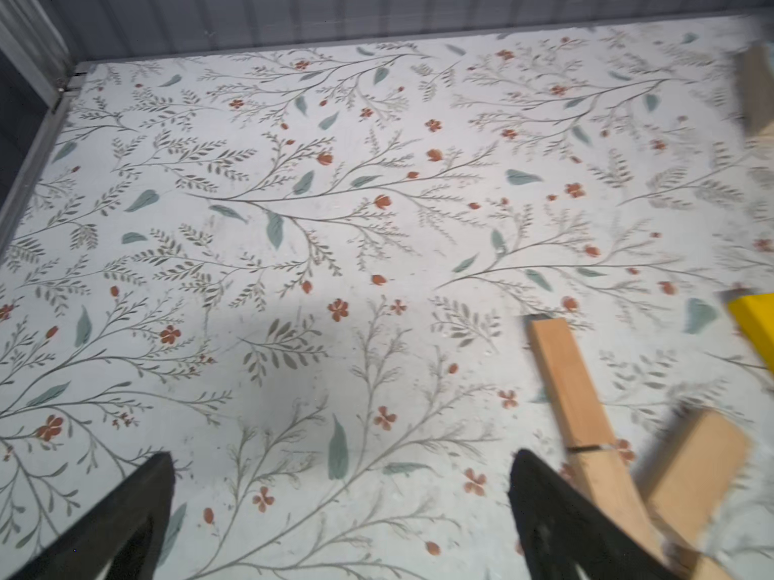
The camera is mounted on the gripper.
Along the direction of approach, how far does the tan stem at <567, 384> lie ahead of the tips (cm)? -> approximately 10.1 centimeters
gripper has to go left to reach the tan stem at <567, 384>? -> no
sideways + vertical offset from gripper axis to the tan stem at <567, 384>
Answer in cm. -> right 14.5 centimeters, down 6.7 centimeters
